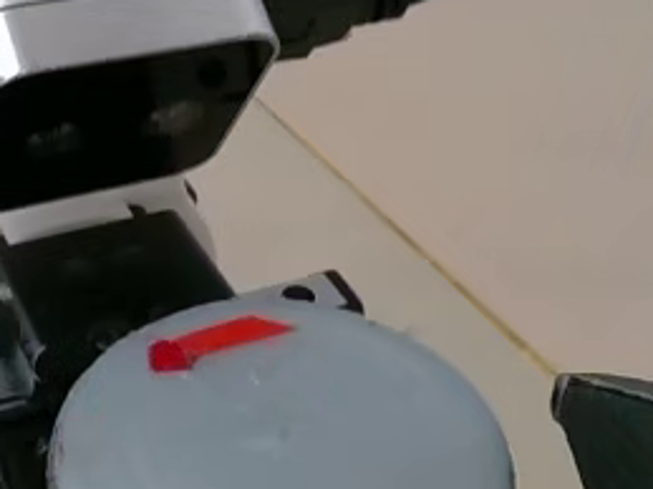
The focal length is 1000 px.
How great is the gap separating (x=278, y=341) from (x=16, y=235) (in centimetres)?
7.2

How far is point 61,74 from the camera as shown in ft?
0.405

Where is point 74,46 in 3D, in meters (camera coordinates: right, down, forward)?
(-0.032, -0.025, 0.123)

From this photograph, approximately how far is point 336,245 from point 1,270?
339 millimetres

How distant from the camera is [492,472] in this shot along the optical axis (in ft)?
0.340

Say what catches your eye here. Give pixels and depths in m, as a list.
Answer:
- lid (281, 482): 0.098 m

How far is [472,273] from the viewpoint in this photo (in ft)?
1.587

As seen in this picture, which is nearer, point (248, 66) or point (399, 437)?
point (399, 437)

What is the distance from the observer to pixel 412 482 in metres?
0.100

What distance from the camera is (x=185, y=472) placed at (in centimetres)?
9.8

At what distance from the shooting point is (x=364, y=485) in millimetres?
99

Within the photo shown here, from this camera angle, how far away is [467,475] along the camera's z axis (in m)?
0.103

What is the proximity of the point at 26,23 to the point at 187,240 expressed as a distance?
6.1 centimetres

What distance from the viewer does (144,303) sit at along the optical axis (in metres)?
0.158

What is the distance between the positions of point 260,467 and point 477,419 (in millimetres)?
24

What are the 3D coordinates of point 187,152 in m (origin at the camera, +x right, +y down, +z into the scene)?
(-0.022, -0.015, 0.160)
